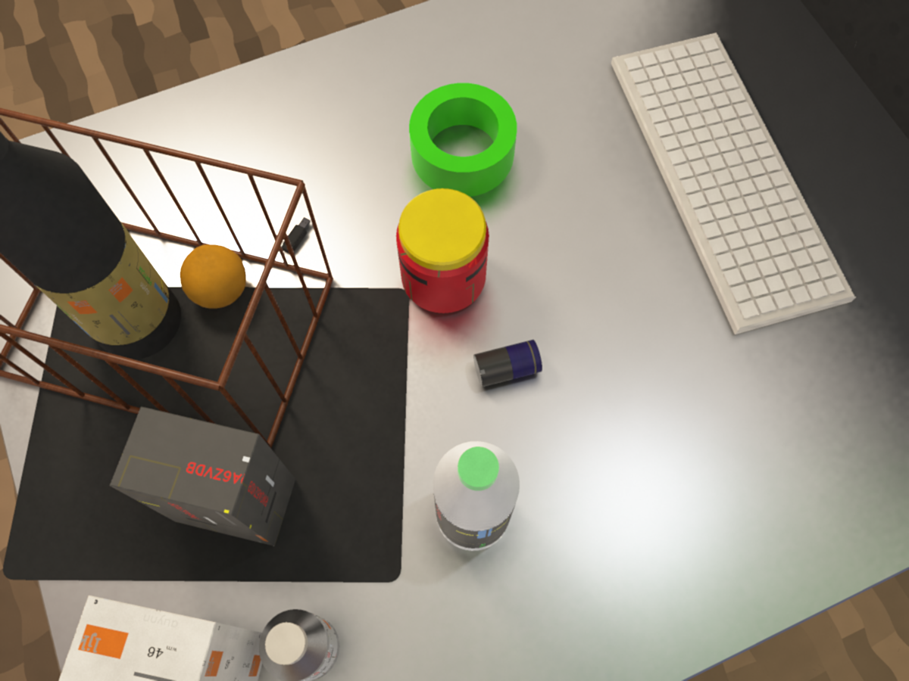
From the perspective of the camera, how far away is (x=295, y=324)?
84.3 centimetres

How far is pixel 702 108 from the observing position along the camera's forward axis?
0.925 m

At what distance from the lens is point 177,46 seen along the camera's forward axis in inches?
84.51

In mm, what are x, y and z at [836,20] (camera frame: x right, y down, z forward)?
(445, -372, 963)

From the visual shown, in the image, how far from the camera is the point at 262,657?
651mm

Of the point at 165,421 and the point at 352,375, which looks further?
the point at 352,375

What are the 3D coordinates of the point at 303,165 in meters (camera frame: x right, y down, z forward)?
(-0.167, -0.194, 0.916)

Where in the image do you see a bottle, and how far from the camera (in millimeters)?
(298, 646), 626 millimeters

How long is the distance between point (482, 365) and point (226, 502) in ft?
0.925

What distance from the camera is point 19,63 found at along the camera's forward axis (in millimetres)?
2126

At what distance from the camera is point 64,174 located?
616 mm

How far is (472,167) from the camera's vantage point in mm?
859

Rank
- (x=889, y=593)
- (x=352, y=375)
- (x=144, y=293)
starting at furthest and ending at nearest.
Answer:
(x=889, y=593) → (x=352, y=375) → (x=144, y=293)

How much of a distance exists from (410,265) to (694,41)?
467 mm

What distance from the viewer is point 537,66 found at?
0.968m

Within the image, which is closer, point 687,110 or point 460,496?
point 460,496

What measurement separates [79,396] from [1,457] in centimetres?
111.6

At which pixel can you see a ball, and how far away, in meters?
[213,276], 0.797 meters

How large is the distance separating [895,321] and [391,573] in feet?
1.859
